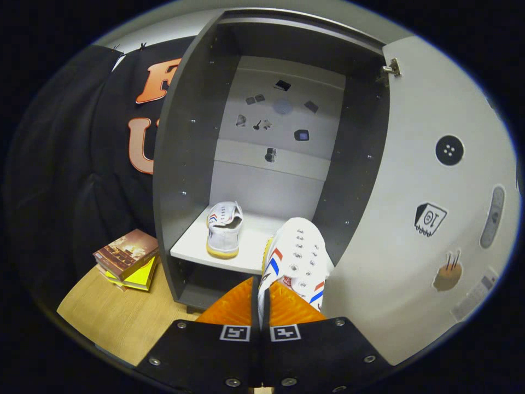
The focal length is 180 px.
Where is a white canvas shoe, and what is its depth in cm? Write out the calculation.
Location: (223, 220)
Edges: (208, 229), (239, 229)
Span in the image = 239 - 208 = 31 px
Real span ≈ 6.4 cm
Depth = focal length * real span / span in the image = 180 * 6.4 / 31 = 37.2 cm
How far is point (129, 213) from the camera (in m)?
0.695
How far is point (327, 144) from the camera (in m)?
0.501
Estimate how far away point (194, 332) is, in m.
0.060
